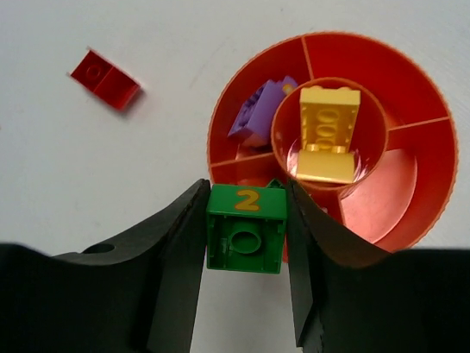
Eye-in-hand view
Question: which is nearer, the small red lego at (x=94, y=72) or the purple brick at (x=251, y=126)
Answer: purple brick

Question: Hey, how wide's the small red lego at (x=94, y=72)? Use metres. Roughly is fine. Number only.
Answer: 0.03

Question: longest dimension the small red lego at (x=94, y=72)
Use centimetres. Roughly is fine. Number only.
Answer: 6

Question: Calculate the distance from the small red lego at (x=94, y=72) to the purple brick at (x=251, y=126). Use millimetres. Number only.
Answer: 192

